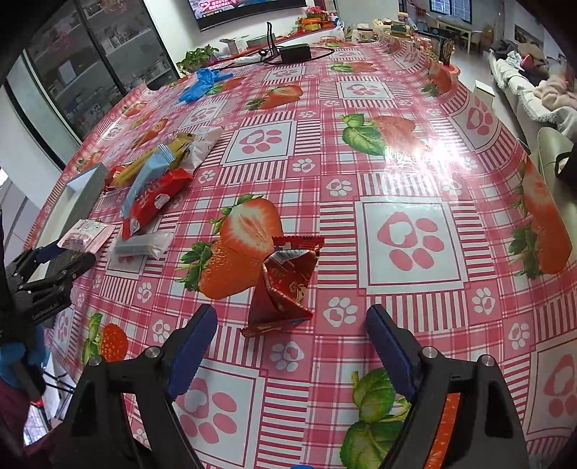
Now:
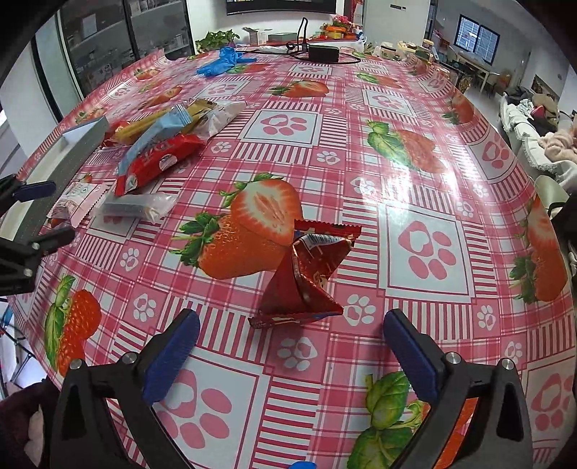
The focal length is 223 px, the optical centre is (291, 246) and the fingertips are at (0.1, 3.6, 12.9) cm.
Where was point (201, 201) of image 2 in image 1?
[195, 232]
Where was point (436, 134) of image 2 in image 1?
[416, 112]
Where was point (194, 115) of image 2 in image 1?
[177, 151]
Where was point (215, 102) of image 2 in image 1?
[196, 132]
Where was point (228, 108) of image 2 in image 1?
[206, 136]
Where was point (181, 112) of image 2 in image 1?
[164, 151]
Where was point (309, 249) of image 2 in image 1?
[280, 264]
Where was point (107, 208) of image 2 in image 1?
[119, 250]
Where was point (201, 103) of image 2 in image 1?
[182, 136]
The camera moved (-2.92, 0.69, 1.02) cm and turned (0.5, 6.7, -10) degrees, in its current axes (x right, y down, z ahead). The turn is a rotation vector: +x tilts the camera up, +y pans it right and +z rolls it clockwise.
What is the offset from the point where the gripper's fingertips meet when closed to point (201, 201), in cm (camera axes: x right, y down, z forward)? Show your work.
Same point in image 1: (195, 232)
Lens distortion: small
Corrected for the turn = (195, 232) rotated by (-0.5, -6.7, 10) degrees = (167, 213)
Disparity in x = 167 − 201 = -34 px
Pixels from centre = 167 − 291 = -124 px
Depth = (focal length × move right − pixels from centre × move ahead) / disparity = (223 × (-2.92) − (-124) × 1.02) / (-34) = (-651.16 − (-126.48)) / (-34) = -524.68 / (-34) = 15.4 cm
Right of the camera ≈ -6.7 cm
Down from the camera ≈ -3.3 cm
Offset = (right, down, depth) − fingertips = (-6.7, -3.3, 15.4) − (0.1, 3.6, 12.9) = (-6.8, -6.9, 2.5) cm
Would the fingertips close on that exact spot? no
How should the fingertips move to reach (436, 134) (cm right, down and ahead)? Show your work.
Same point in image 1: (416, 112)
Lens distortion: too large to triangulate
Depth ≈ 19.9 cm
Right of the camera ≈ 17.4 cm
Down from the camera ≈ -13.4 cm
Offset = (right, down, depth) − fingertips = (17.4, -13.4, 19.9) − (0.1, 3.6, 12.9) = (17.3, -17.0, 7.0) cm
Would the fingertips close on that exact spot? no
